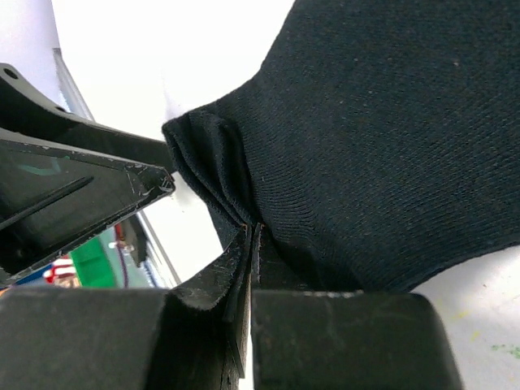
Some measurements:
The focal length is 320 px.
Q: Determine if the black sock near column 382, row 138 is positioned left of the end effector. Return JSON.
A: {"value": false}
